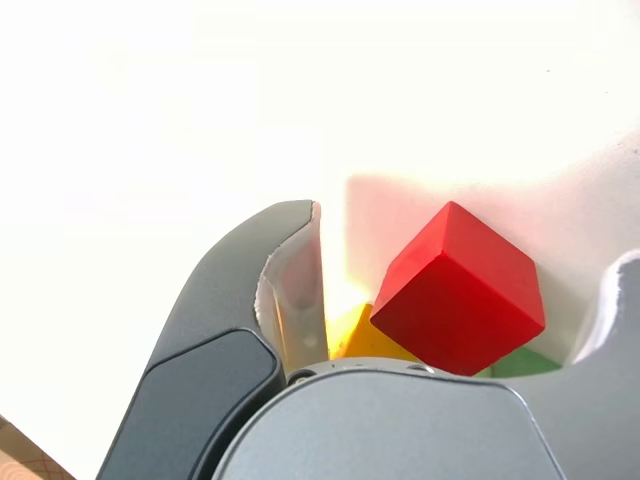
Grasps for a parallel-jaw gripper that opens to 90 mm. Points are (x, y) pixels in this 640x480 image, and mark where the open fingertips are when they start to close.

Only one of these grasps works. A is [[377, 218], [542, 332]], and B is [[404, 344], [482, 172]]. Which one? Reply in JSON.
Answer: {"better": "A", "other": "blocked"}

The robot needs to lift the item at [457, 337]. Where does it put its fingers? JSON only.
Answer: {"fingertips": [[367, 207], [556, 338]]}

